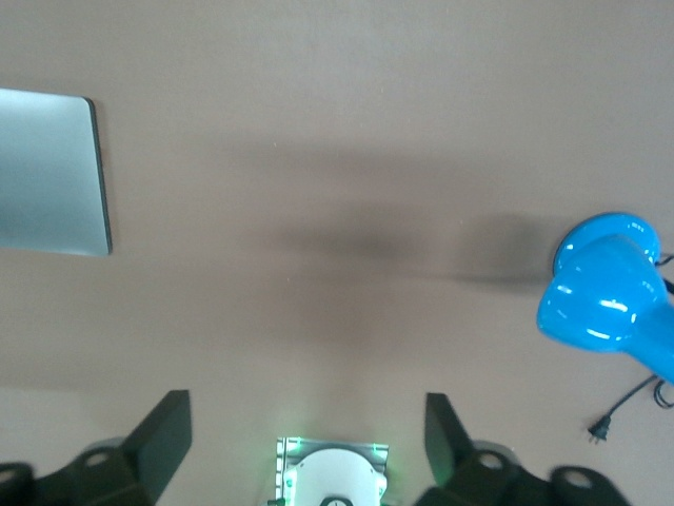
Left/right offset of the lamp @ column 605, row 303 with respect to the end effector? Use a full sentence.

The lateral move that lines the hand up with the lamp @ column 605, row 303 is 23.2 cm to the right.

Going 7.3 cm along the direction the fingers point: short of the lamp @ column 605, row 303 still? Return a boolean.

True

